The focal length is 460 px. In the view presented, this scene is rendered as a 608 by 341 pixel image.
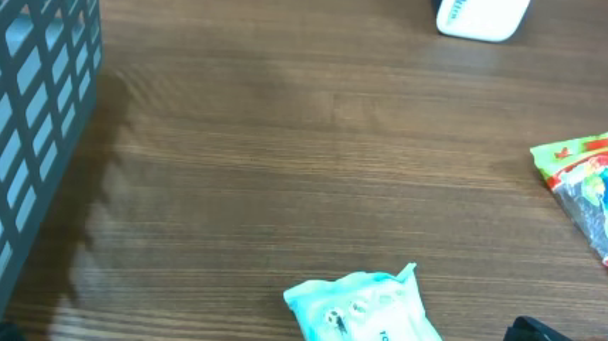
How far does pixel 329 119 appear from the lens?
40.4cm

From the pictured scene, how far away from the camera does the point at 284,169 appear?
1.179ft

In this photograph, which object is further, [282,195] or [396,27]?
[396,27]

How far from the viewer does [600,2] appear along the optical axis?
0.634 metres

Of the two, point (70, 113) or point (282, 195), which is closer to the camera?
point (70, 113)

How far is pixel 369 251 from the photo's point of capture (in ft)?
1.058

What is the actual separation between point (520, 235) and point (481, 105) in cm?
14.7

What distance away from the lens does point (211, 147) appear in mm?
362

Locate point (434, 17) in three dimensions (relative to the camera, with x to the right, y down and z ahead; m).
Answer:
(0.148, -0.175, 0.542)

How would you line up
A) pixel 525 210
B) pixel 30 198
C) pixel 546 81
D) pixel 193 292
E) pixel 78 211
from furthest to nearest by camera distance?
1. pixel 546 81
2. pixel 525 210
3. pixel 78 211
4. pixel 193 292
5. pixel 30 198

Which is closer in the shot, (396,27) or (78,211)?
(78,211)

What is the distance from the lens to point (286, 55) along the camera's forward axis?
455 mm

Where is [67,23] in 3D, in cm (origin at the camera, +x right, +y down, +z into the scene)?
(-13.7, -8.5, 25.7)

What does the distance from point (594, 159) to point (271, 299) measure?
27.6cm

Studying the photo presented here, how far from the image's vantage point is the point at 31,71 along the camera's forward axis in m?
0.217

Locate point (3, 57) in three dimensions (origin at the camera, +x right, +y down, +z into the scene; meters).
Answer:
(-0.127, -0.048, 0.185)

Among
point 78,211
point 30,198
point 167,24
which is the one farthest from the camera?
point 167,24

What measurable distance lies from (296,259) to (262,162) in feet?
0.291

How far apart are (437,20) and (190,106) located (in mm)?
298

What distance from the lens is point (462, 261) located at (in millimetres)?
330

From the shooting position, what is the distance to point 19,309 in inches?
10.05

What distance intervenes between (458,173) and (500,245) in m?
0.069

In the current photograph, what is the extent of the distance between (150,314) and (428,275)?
184 mm
